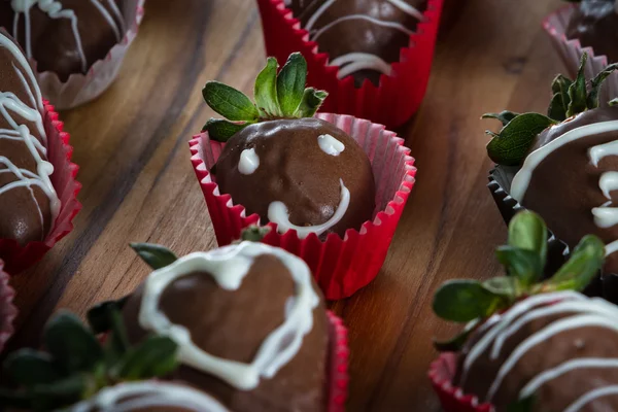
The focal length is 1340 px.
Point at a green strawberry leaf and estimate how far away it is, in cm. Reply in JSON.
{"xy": [465, 301], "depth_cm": 33.6}
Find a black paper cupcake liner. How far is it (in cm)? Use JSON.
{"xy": [553, 242], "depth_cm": 37.8}
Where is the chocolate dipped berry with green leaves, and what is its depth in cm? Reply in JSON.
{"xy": [289, 155], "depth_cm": 38.1}
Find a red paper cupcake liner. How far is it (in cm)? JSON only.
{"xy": [332, 251], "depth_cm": 38.3}
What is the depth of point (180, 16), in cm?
50.8
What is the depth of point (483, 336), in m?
0.336
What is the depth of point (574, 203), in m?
0.378
